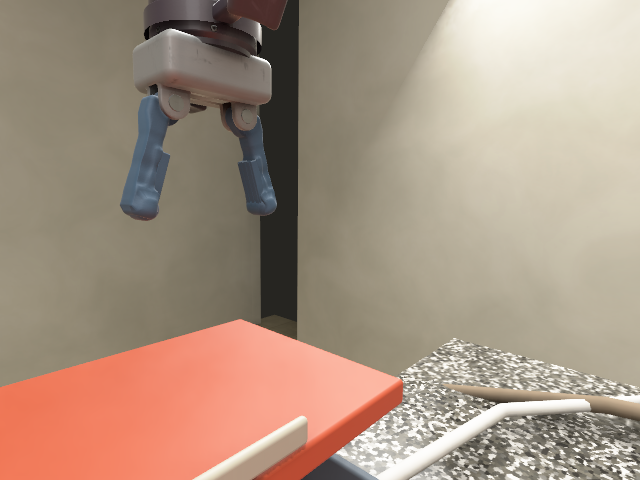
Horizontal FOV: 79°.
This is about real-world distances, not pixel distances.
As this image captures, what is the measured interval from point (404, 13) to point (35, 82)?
1597 mm

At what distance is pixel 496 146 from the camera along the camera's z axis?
137.4cm

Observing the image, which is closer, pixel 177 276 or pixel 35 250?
pixel 35 250

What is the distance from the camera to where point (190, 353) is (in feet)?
0.675

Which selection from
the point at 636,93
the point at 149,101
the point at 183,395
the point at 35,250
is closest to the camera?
the point at 183,395

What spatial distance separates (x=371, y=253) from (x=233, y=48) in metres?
1.584

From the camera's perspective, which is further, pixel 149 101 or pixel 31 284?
pixel 31 284

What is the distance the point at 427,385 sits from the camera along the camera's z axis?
44.3 centimetres

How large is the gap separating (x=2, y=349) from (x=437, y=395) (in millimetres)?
1989

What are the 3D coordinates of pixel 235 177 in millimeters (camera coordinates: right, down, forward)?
(-543, -402, 2496)

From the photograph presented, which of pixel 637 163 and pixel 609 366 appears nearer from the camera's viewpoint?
pixel 637 163

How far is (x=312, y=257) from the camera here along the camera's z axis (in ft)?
6.647

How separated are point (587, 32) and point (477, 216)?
64.3 cm

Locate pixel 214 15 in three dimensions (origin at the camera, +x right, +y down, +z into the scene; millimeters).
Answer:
(-56, -120, 208)

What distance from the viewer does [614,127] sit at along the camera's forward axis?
1150mm

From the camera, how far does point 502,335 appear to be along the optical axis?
1415mm

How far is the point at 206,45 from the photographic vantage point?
0.218 meters

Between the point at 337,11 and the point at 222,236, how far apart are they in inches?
55.79

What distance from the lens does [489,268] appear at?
4.678 ft

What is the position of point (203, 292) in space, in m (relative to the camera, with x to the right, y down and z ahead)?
(-0.720, 0.324, 2.399)

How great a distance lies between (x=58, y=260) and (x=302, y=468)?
2071 mm

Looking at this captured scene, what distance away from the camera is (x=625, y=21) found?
1113 millimetres

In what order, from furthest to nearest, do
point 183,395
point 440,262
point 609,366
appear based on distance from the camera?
point 440,262 → point 609,366 → point 183,395
